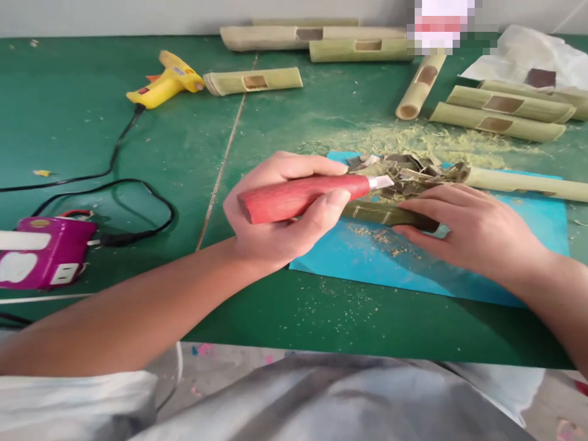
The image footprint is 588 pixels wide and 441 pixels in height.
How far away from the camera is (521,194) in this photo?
0.620 feet

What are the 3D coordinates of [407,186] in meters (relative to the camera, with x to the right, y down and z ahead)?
(0.133, -0.054, 0.214)

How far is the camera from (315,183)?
125mm

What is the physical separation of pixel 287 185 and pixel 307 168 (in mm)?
21

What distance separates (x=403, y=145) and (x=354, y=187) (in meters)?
0.18

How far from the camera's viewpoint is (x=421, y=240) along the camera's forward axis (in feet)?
0.57

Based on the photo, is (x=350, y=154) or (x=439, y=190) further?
(x=350, y=154)

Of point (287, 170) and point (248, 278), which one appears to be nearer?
point (287, 170)

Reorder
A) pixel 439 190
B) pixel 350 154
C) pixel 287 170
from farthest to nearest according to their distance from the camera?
pixel 350 154, pixel 439 190, pixel 287 170

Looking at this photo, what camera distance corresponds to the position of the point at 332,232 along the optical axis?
0.752ft

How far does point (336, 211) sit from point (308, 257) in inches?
4.96

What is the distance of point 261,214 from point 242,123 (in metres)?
0.28

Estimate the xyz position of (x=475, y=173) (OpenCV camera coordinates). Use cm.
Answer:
(20.1, -7.0, 18.5)

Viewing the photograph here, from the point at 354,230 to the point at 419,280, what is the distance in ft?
0.33

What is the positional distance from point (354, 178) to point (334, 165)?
0.02 meters

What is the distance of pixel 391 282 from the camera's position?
7.78 inches

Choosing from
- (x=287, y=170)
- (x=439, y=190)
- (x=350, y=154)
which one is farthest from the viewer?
(x=350, y=154)

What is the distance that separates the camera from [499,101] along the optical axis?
0.20 metres

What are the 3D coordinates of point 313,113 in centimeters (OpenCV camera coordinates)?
(2.9, -20.9, 29.4)

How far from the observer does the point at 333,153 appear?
0.26 m

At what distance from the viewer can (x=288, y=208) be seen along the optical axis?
119 mm

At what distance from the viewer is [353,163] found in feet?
0.82
